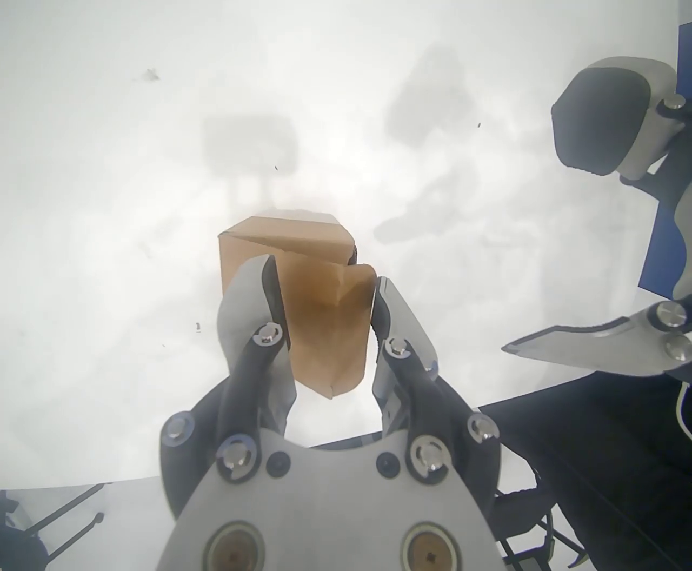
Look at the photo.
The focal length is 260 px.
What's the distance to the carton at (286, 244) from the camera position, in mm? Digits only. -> 135
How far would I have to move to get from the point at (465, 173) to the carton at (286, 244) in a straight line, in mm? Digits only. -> 183
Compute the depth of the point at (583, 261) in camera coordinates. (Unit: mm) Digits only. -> 274
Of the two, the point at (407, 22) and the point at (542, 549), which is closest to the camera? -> point at (407, 22)
